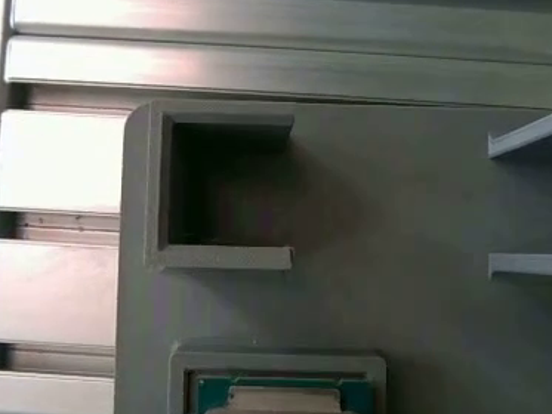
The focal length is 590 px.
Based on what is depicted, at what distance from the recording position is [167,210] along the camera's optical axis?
13.4 cm

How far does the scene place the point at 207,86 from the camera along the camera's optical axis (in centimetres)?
18.2

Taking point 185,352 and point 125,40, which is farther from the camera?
point 125,40

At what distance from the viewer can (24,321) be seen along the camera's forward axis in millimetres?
175

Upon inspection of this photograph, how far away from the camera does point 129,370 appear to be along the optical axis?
167 mm

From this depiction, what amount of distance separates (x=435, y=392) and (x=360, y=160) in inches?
2.79

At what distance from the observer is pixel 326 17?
0.606ft

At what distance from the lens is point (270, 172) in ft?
0.567

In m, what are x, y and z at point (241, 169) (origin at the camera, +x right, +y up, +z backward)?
(-0.010, 0.011, -0.172)

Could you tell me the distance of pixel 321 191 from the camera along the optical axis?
17.3 centimetres

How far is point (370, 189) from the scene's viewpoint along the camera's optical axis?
0.174 m

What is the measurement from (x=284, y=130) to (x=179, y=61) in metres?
0.051

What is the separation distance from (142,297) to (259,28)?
0.295 feet

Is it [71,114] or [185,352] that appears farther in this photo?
[71,114]

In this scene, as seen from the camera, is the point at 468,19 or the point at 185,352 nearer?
the point at 185,352

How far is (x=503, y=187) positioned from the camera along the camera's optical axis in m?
0.176

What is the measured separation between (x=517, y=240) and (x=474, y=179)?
22mm

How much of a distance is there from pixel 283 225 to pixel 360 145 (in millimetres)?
33

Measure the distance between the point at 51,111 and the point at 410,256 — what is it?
4.70 inches

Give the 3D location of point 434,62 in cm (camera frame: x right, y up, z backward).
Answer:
(4.9, 4.5, -18.5)

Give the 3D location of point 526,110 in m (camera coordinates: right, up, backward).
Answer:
(0.076, 0.029, -0.182)
